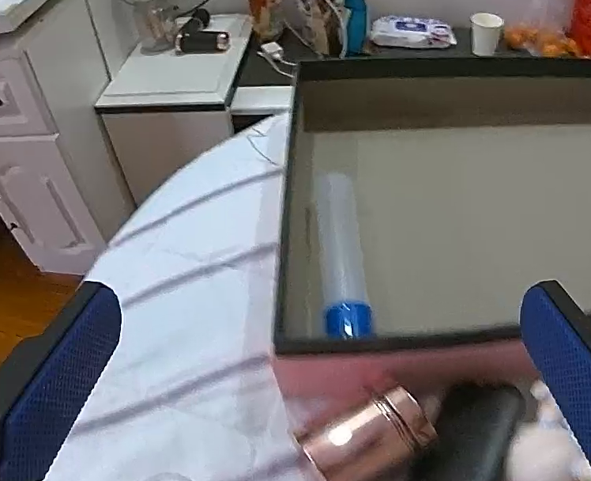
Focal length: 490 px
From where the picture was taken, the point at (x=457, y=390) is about 229 millimeters away.
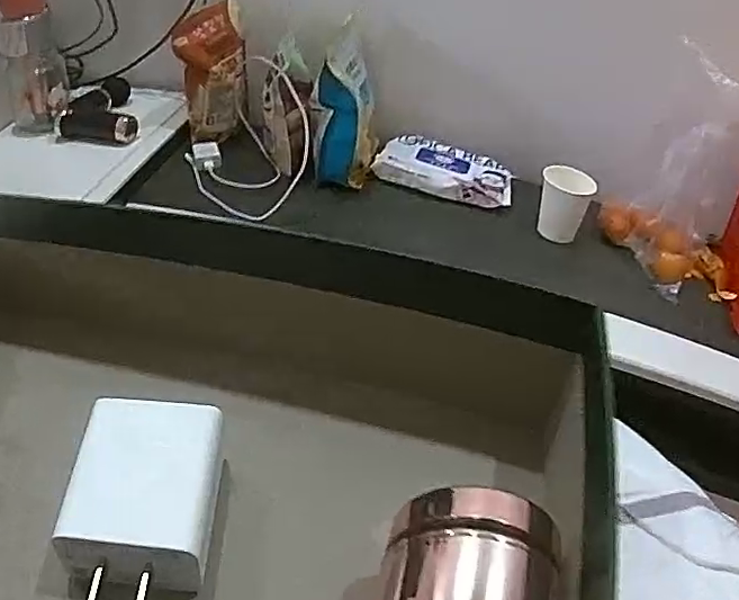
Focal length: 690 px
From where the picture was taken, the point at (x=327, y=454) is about 213 millimeters away.
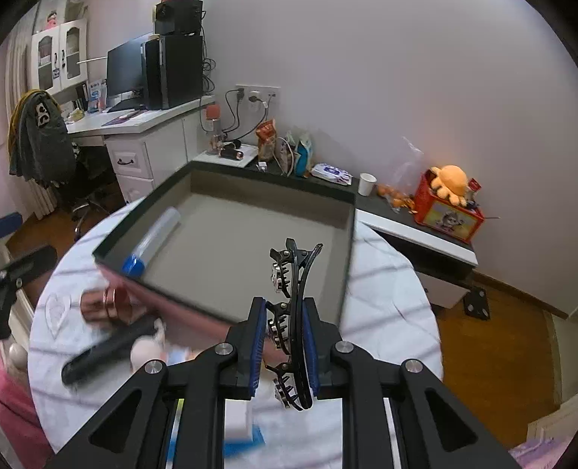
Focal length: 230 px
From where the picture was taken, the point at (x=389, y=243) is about 882 millimeters away.
